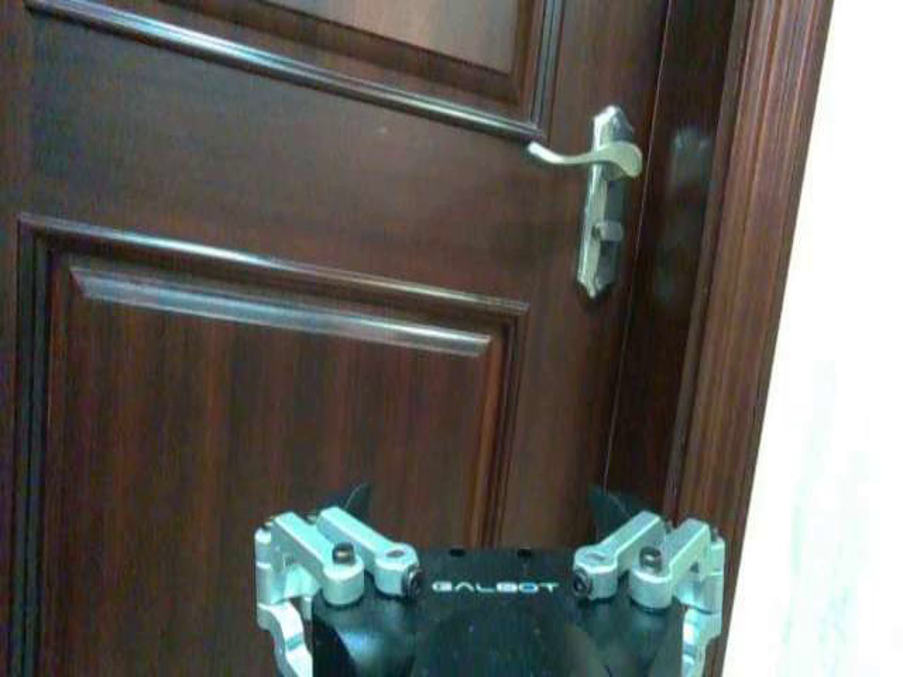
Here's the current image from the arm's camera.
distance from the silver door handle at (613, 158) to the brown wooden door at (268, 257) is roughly 326 mm
